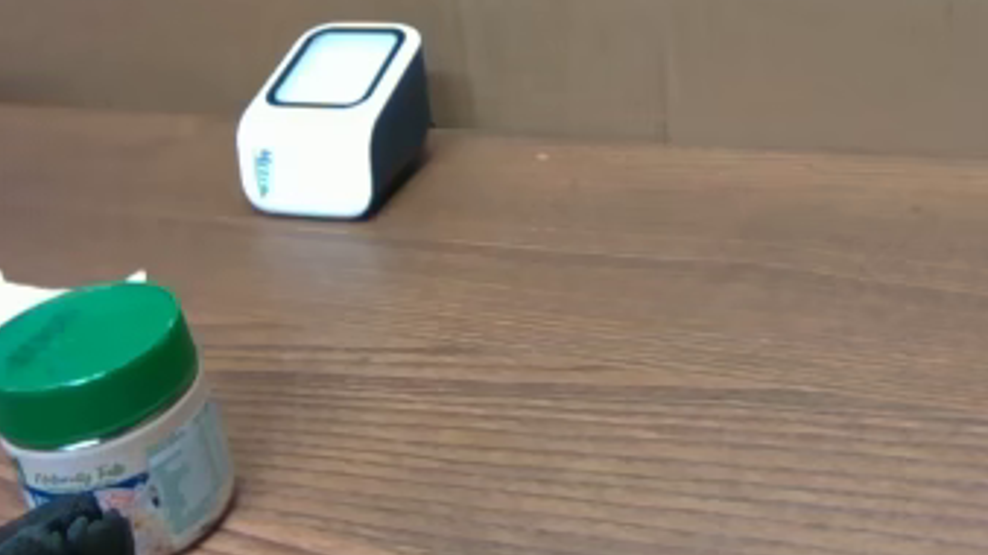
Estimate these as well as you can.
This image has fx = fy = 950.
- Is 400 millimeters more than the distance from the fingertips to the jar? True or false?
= True
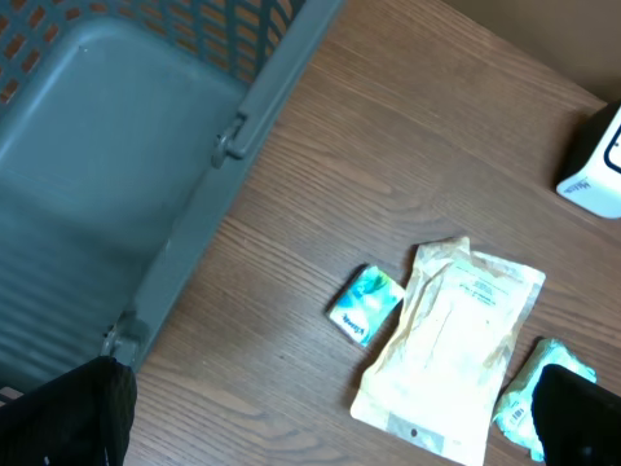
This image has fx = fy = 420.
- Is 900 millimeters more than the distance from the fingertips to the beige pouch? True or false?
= True
